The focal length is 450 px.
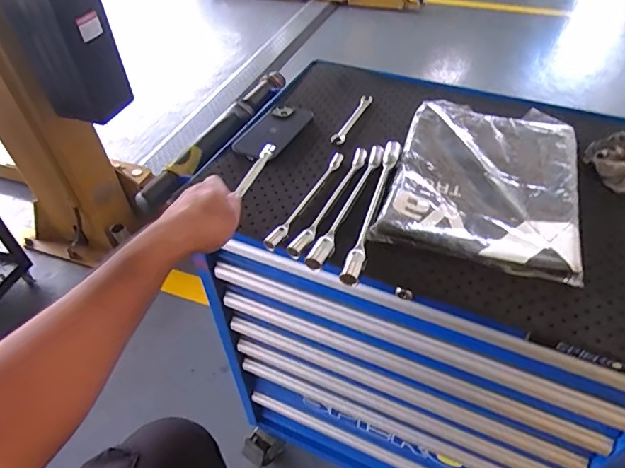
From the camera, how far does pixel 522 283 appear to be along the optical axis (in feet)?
1.664

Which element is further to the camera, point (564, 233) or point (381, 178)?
point (381, 178)

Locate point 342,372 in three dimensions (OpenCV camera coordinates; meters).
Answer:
(0.055, 0.257, 0.829)

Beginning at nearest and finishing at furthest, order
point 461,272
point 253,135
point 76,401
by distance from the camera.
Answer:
point 76,401, point 461,272, point 253,135

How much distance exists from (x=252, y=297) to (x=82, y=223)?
53.97 inches

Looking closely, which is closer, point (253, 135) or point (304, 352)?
point (253, 135)

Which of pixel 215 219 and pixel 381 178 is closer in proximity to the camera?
pixel 215 219

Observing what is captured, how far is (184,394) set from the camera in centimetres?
147.3

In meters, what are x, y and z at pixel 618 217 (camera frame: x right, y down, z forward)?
(0.400, -0.022, 0.580)

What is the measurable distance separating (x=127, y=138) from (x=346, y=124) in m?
2.133

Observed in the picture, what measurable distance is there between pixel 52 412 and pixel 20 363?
44mm

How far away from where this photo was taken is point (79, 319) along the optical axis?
374 mm

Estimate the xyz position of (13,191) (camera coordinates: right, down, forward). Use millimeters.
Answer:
(-1501, -212, 2272)

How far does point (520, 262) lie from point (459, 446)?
47.1 cm

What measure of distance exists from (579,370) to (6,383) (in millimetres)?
544

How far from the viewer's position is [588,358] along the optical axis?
476 millimetres

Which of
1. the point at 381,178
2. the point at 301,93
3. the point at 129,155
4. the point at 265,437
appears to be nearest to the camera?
the point at 381,178

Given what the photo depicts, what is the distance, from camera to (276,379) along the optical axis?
0.951m

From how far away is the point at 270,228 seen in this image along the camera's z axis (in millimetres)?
577

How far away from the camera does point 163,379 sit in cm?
148.4

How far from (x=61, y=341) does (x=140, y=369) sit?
4.188 feet

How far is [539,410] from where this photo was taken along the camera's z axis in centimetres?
64.5

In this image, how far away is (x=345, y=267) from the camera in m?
0.513
